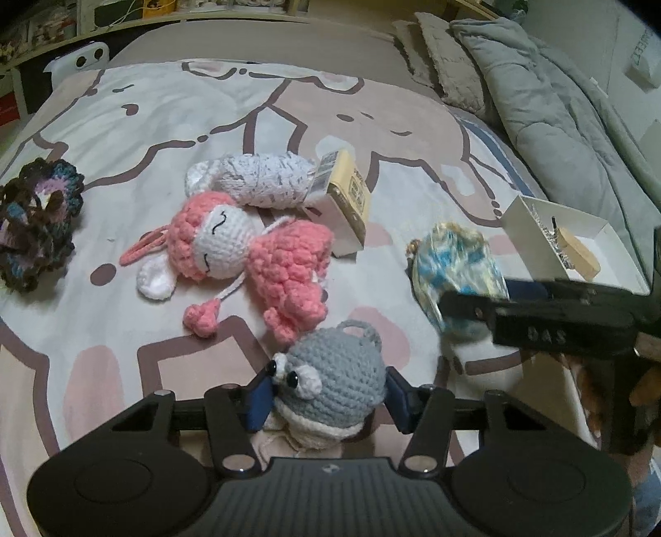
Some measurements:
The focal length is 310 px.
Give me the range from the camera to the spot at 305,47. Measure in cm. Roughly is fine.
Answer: 53
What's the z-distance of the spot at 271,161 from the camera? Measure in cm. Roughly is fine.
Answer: 21
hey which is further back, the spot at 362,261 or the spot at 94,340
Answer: spot at 362,261
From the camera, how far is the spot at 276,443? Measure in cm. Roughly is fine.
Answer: 15
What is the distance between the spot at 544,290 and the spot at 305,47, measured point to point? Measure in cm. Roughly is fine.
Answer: 70
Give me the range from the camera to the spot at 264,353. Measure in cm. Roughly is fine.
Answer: 17
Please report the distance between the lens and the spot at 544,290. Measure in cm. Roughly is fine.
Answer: 22
